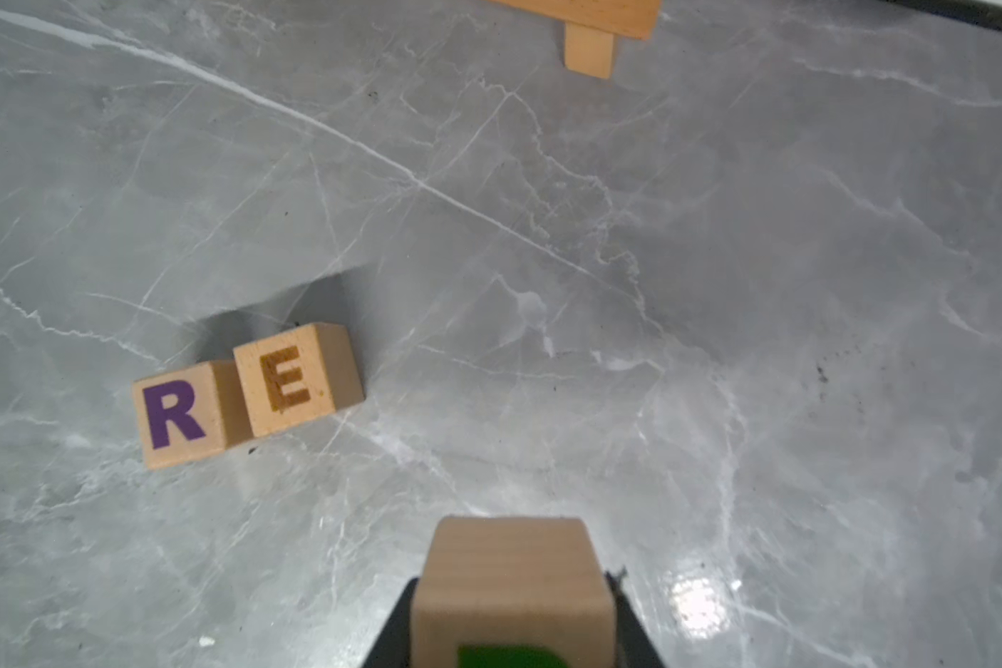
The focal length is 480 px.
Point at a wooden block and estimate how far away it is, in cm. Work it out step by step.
Position in the image: (510, 628)
Edge pixels: (411, 643), (615, 643)
Span in the image = 615 - 411 = 204 px
Real span ≈ 2.9 cm
Depth = focal length * real span / span in the image = 480 * 2.9 / 204 = 6.8 cm
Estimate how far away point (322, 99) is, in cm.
19.5
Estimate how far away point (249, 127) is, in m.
0.196
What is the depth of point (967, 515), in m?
0.177
